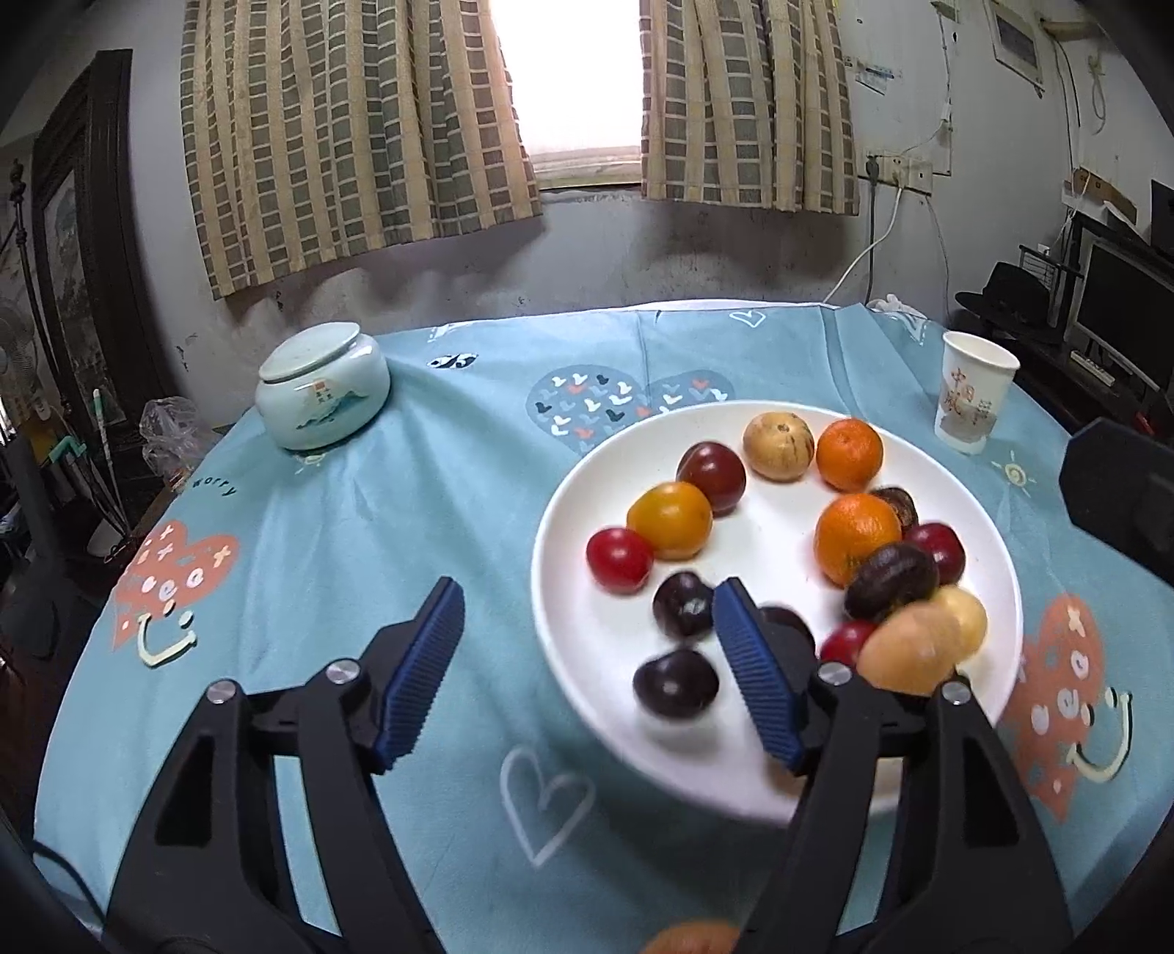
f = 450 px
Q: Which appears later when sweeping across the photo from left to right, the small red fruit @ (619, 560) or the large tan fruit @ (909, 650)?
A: The large tan fruit.
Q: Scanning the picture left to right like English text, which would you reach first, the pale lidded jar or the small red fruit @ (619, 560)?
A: The pale lidded jar.
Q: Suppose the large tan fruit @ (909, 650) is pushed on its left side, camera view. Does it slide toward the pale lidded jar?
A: No.
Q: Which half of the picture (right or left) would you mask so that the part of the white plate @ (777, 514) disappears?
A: Right.
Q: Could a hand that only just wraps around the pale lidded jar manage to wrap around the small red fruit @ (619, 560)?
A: Yes.
